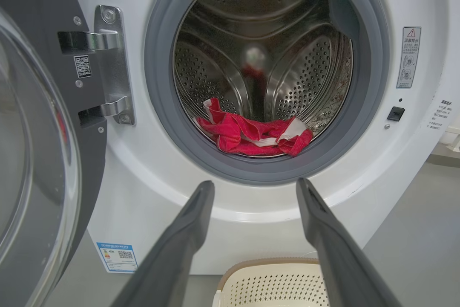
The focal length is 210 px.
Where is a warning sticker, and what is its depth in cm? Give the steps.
Pixel: (412, 31)
Edges: (405, 88), (412, 27)
Size in the image = √((412 - 405)² + (88 - 27)²) = 61 px
Real size ≈ 7.7 cm
Distance from the camera = focal length × real size / size in the image = 210 × 7.7 / 61 = 26.5 cm
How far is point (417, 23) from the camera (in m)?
0.242
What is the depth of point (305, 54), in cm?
51.3
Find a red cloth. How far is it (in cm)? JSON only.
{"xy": [247, 137], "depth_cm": 38.5}
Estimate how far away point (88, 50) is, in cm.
18.9
